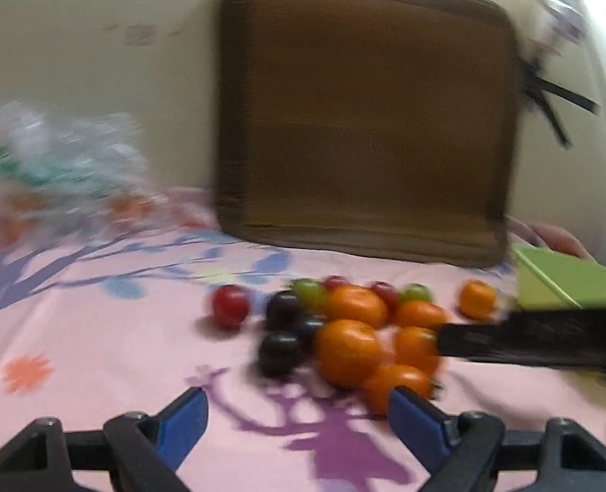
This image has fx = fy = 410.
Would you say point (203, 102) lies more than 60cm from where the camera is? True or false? False.
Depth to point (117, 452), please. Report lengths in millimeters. 72mm.
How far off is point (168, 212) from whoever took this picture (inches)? 16.4in.
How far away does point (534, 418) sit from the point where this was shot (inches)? 8.2in.
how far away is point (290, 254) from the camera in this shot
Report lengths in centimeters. 39.8cm.
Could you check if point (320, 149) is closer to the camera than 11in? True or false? False.
